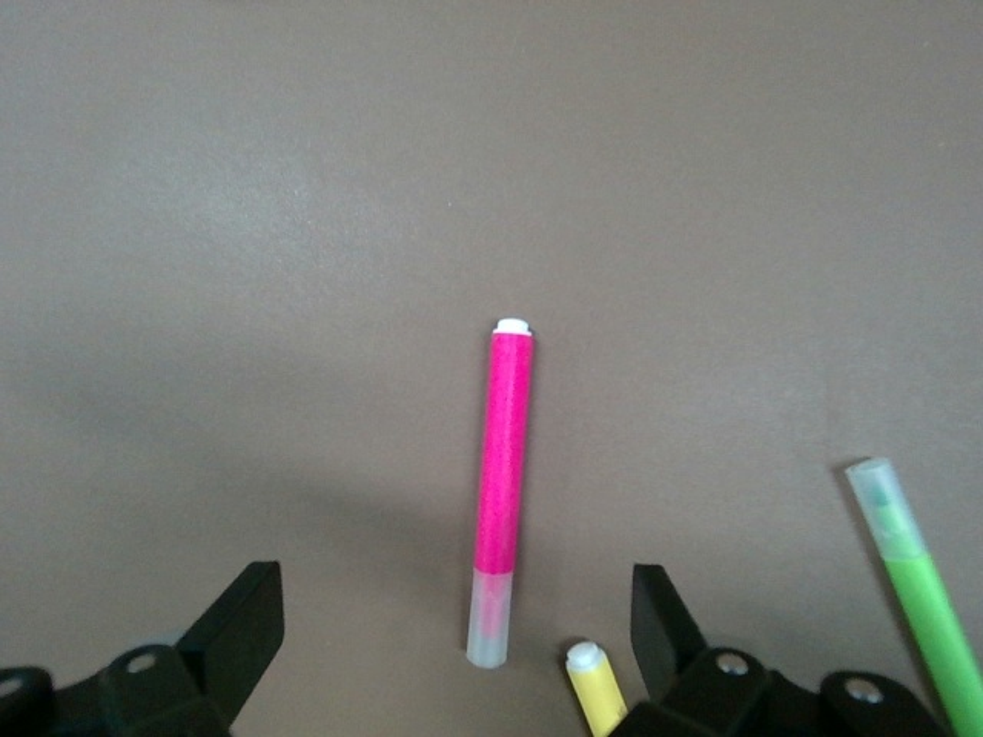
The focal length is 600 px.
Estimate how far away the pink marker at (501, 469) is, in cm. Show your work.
Actual size ≈ 13.5 cm
Opposite edges: (486, 667), (514, 320)
Size in pixels = √((514 − 486)² + (667 − 320)²) = 348 px
Depth = focal length × actual size ÷ size in pixels = 600 × 13.5 ÷ 348 = 23.3 cm
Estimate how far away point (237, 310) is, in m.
0.250
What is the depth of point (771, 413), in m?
0.230
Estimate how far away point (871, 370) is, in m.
0.228
